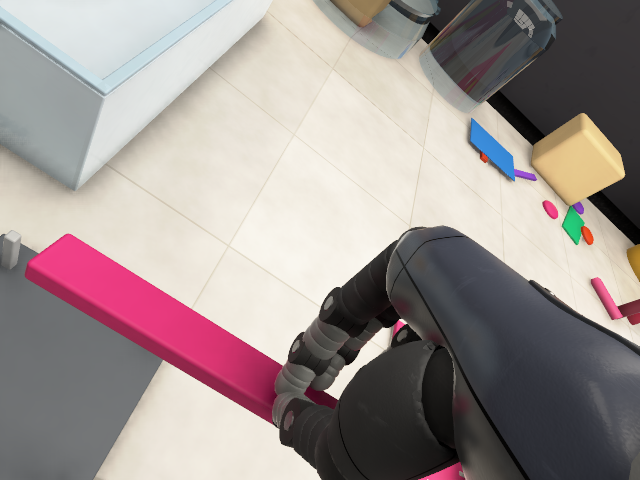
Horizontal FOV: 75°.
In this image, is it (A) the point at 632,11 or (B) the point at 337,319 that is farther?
(A) the point at 632,11

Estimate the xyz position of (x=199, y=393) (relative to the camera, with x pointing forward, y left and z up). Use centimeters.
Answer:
(46.8, 13.4, -17.1)

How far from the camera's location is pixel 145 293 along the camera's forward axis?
0.185 meters

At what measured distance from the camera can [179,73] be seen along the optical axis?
0.570 metres

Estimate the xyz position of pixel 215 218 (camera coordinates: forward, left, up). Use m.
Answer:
(0.592, 0.147, 0.030)

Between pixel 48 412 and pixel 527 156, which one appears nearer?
pixel 48 412

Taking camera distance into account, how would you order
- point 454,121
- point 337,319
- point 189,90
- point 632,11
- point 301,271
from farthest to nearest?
point 632,11
point 454,121
point 189,90
point 301,271
point 337,319

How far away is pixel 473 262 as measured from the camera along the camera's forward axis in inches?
4.39

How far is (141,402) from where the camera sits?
431 millimetres

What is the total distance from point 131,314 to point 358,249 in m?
0.583

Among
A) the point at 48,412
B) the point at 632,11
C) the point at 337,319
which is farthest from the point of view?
the point at 632,11

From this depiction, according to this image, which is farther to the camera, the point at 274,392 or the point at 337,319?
the point at 274,392

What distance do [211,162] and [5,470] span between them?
17.09 inches

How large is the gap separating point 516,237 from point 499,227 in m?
0.073

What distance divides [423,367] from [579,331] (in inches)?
1.26

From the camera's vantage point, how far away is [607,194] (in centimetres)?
188.6

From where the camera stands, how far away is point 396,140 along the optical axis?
1005 mm

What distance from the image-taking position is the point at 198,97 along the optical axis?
685mm

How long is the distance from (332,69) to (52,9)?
0.573 m

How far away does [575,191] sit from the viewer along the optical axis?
1.462 m

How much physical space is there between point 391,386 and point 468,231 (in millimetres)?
966

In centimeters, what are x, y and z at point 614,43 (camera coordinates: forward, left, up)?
(148.5, -104.1, 69.4)

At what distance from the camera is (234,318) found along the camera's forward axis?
0.536m
